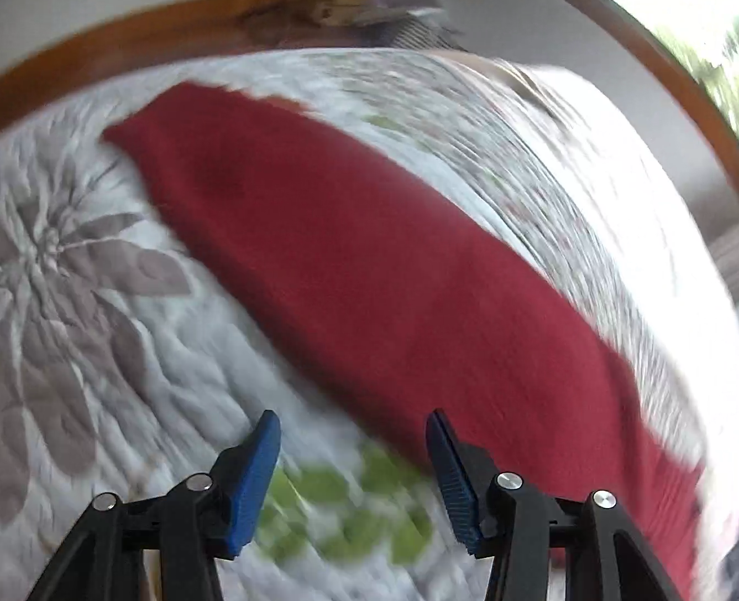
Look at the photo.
pixel 130,377 camera range (inches): 3.8
pixel 127,153 camera range (inches): 5.4
pixel 585,171 camera range (inches): 15.4
pixel 336,262 camera range (inches): 5.9
